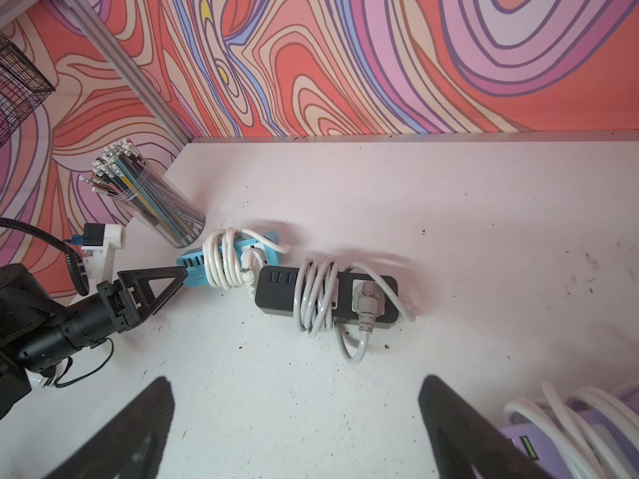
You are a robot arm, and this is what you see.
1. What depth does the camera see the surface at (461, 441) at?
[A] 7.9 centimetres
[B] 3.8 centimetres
A
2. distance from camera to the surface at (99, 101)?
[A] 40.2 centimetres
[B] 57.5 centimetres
B
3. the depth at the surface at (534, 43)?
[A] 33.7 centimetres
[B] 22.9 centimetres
A
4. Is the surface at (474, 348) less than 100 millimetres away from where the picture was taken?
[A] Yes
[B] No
B
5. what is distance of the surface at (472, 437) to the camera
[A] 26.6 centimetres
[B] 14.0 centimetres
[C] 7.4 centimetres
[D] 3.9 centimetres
C
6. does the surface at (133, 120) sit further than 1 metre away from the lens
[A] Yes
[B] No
B
